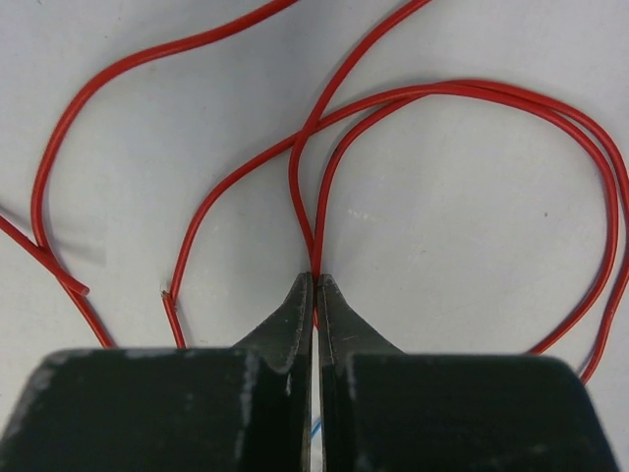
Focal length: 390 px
Operator: Which object has the greater depth, the surface at column 506, row 20 or the surface at column 224, row 337?
1. the surface at column 224, row 337
2. the surface at column 506, row 20
Robot: 1
Operator: Out of the surface at column 303, row 266 and the surface at column 475, row 47, which one is the farther away?
1. the surface at column 303, row 266
2. the surface at column 475, row 47
Robot: 1
Operator: The surface at column 367, row 127 — depth?
1. 63 millimeters
2. 128 millimeters
3. 525 millimeters
4. 259 millimeters
Robot: 2
Operator: Please report the distance between the lens and the surface at column 504, row 219.
1. 325 millimeters
2. 149 millimeters
Robot: 2
